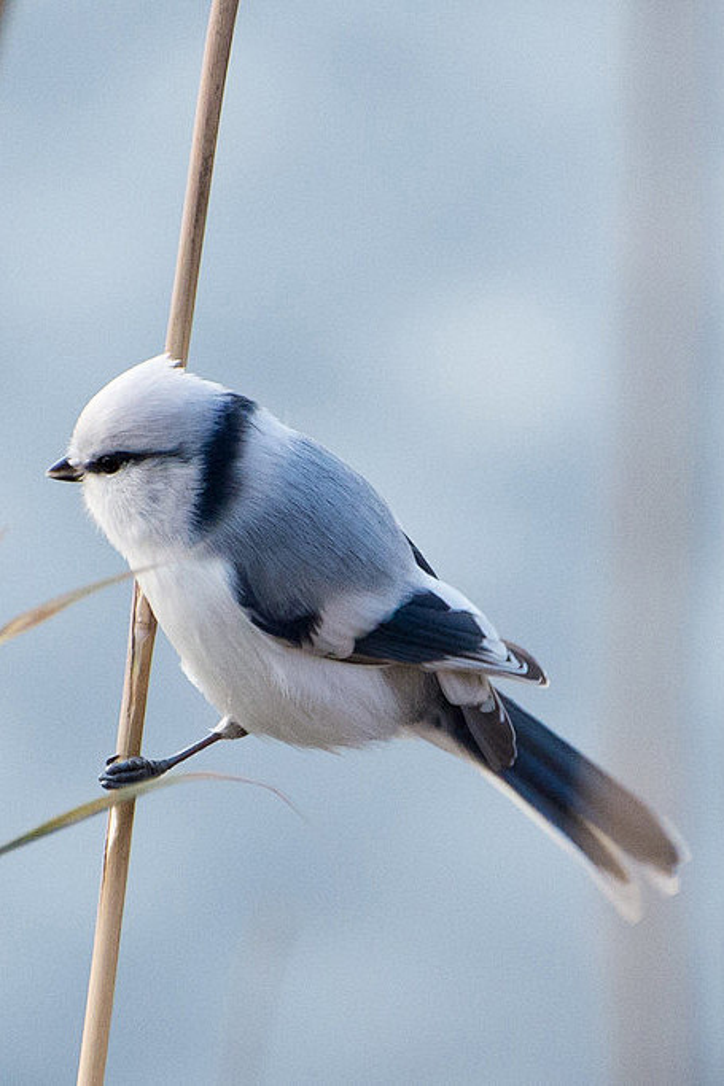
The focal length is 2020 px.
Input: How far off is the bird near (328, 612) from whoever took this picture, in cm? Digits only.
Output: 33.0
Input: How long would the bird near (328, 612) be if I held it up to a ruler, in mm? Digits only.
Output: 124
